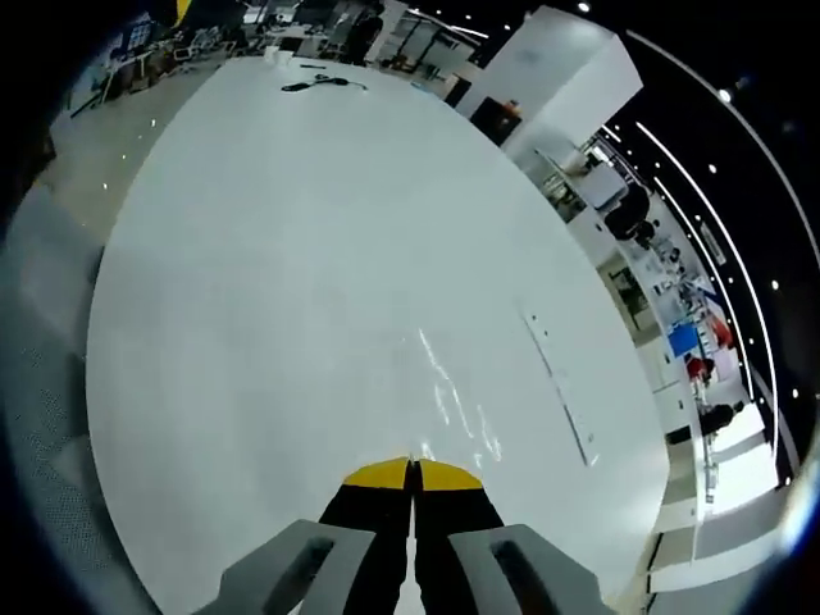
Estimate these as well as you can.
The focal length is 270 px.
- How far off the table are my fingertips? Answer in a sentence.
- I'd estimate 106 mm.
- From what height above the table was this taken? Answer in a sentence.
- The camera is at 226 mm.
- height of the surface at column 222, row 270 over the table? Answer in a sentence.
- It's 0 mm up.
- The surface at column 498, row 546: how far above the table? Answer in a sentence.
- It's 174 mm up.
